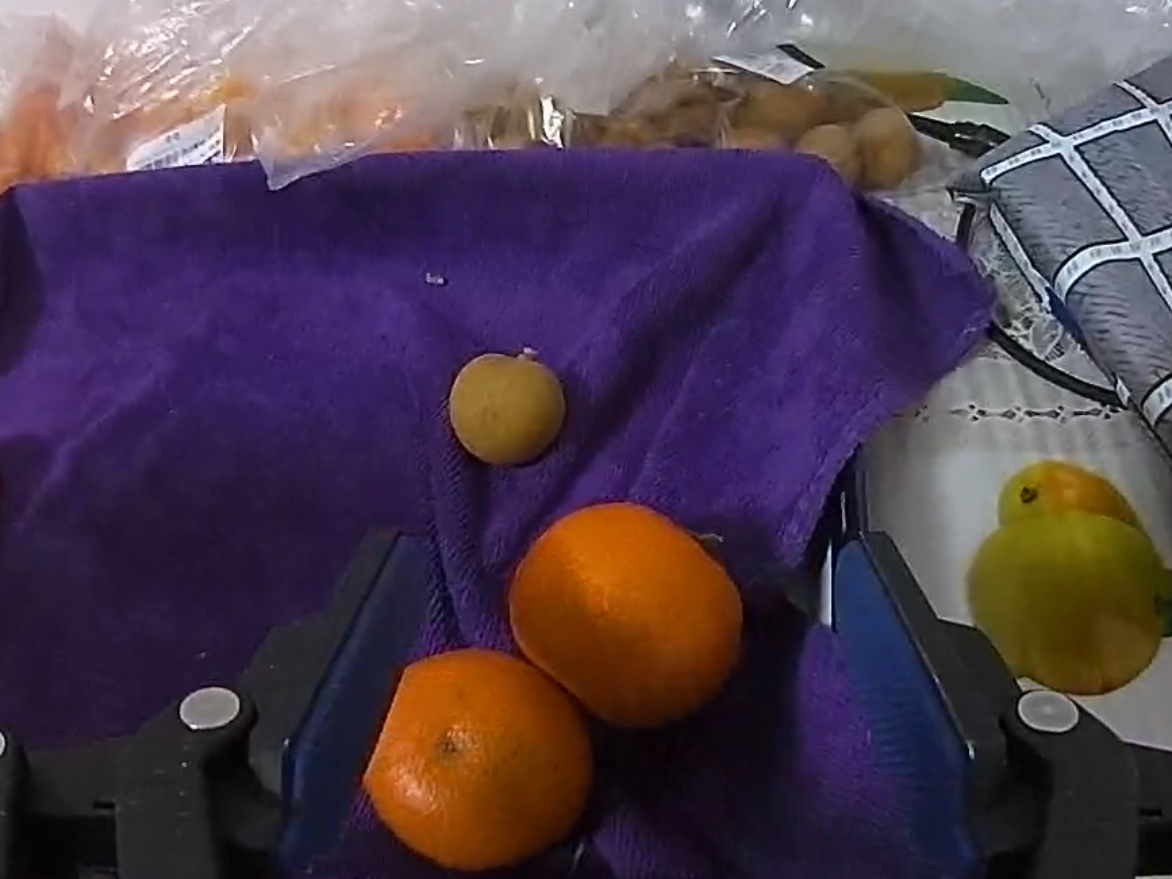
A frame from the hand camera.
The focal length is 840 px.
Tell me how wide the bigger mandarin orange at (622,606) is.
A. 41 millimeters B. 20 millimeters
A
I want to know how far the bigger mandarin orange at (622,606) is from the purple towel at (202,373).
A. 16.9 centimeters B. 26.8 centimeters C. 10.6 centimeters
A
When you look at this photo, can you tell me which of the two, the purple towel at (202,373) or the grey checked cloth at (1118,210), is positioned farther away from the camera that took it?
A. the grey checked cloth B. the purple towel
B
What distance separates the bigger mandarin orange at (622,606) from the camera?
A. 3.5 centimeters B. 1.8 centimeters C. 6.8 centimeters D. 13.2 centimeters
D
